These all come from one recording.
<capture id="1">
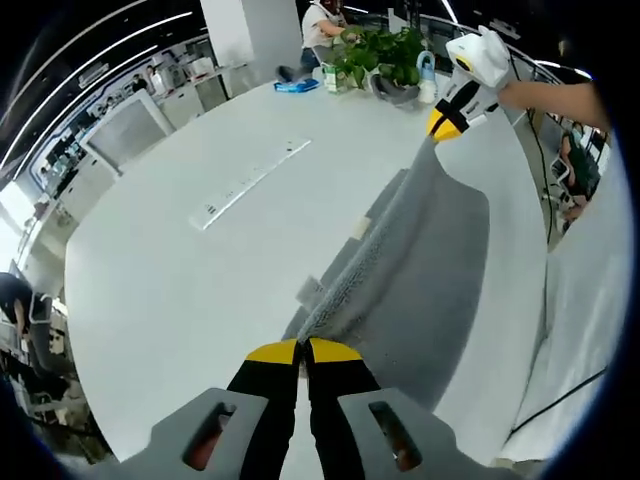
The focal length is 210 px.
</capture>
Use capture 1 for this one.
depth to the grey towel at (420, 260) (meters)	0.228
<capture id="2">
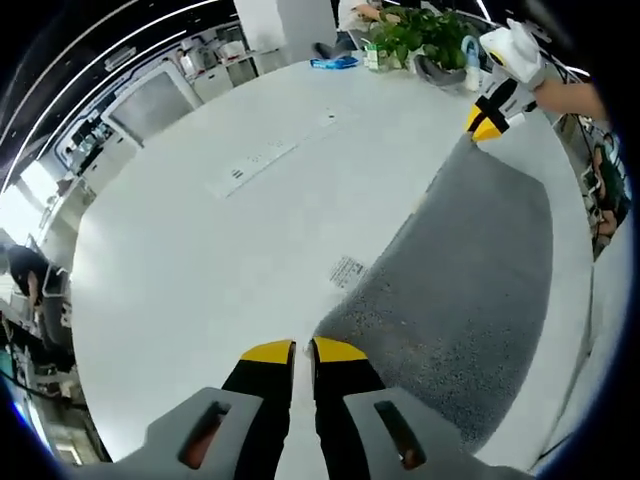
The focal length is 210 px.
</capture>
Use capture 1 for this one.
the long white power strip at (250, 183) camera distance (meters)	0.363
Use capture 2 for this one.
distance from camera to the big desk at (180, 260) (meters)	0.224
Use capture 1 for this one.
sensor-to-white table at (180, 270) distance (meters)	0.275
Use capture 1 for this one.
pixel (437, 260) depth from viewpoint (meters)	0.227
